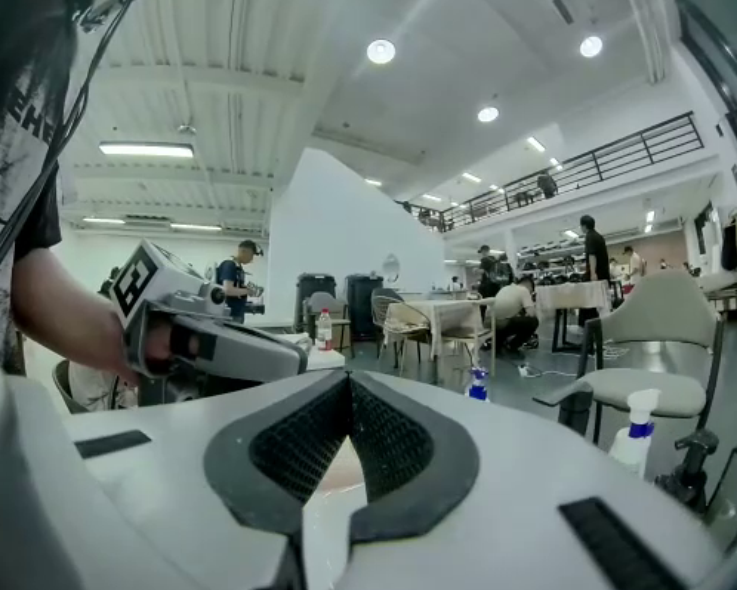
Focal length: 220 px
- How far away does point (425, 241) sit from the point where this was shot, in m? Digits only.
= 5.41
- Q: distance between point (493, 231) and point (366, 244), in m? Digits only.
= 3.98
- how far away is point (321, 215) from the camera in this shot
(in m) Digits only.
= 3.50
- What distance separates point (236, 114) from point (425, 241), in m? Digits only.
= 4.72
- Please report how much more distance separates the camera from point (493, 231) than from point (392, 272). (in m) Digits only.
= 1.18
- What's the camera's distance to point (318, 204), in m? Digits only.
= 3.46
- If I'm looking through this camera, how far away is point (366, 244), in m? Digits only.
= 4.16
